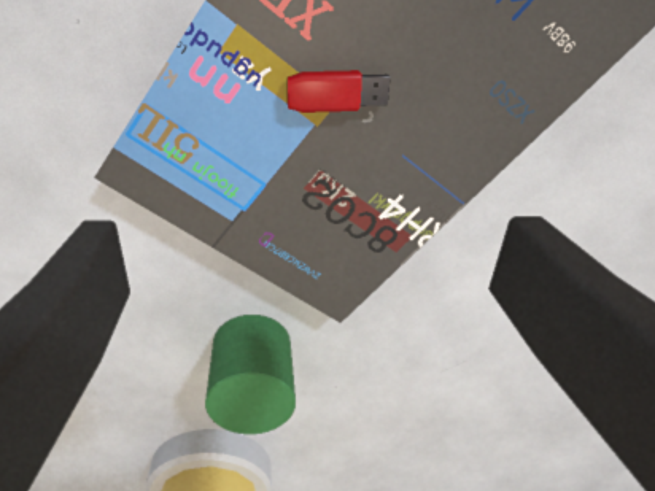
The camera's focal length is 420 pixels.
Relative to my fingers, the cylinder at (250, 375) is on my left.
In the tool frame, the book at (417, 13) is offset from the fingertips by 49 millimeters to the right, 45 millimeters up and 98 millimeters forward.
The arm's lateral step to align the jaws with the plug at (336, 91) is 17 millimeters to the right.
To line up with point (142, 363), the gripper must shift left.
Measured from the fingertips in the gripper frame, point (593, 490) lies 256 millimeters to the right, 318 millimeters down and 107 millimeters forward.
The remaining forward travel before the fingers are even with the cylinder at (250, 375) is 64 millimeters.
